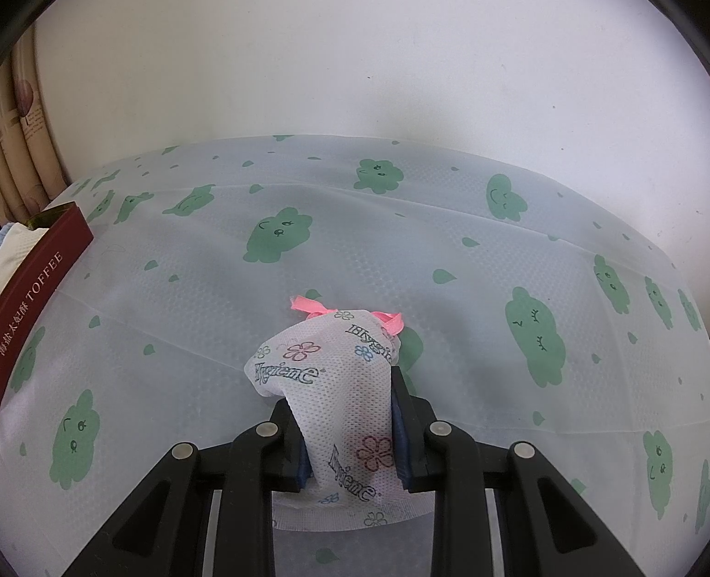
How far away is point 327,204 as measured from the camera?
8.47 inches

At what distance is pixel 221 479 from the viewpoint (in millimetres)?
58

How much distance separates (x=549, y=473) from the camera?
0.048 m

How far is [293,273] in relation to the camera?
0.541ft

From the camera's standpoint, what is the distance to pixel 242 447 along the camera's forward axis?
6.4cm

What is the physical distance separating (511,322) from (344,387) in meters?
0.109

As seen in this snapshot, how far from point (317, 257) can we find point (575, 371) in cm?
17.0

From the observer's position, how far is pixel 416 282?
16.0 centimetres

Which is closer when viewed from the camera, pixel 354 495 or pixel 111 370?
pixel 354 495

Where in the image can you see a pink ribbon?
[319,309]

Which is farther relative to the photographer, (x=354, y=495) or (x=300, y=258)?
(x=300, y=258)

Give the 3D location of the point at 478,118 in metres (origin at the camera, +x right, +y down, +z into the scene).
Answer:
(0.131, -0.183, 0.242)

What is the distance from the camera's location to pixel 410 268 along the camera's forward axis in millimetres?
168

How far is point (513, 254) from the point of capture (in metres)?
0.181

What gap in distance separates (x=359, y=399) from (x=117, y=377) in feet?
0.463

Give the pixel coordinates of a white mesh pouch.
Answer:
[338,386]

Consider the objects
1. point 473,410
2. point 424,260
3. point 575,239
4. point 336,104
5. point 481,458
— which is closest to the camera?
point 481,458

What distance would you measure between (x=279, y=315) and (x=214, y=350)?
3.9 cm

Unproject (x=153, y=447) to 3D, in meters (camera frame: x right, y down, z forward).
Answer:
(-0.094, 0.073, 0.092)
